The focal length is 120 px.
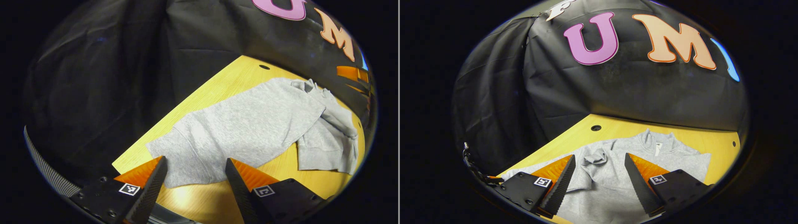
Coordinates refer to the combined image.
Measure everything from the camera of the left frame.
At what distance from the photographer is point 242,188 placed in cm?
7.8

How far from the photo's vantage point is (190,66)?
0.635m

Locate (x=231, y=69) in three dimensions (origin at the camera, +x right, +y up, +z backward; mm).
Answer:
(119, 178, -402)

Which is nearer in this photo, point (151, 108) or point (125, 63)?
point (125, 63)

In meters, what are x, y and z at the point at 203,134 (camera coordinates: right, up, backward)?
(0.006, -0.037, -0.174)

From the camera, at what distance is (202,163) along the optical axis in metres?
0.141

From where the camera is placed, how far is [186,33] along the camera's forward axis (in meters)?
0.495

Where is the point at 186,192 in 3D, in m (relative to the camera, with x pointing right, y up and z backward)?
(-0.014, -0.110, -0.114)

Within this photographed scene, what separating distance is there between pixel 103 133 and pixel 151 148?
35.5 centimetres

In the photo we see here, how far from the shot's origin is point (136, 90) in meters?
0.452

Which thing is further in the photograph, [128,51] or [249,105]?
[128,51]

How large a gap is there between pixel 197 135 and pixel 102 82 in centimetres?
35.6

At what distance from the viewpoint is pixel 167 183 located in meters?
0.120

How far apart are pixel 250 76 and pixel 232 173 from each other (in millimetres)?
354

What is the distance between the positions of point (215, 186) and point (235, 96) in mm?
206

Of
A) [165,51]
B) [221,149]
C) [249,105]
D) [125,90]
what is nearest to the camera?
[221,149]

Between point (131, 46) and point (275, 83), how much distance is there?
1.703 feet

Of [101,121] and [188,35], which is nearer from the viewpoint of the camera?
[101,121]

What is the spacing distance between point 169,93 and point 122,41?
487mm

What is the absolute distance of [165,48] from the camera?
0.534 meters

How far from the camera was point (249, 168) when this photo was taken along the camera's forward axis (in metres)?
0.109

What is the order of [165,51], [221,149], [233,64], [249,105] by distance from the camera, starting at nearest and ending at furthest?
[221,149] < [249,105] < [233,64] < [165,51]

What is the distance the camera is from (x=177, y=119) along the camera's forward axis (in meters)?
0.203
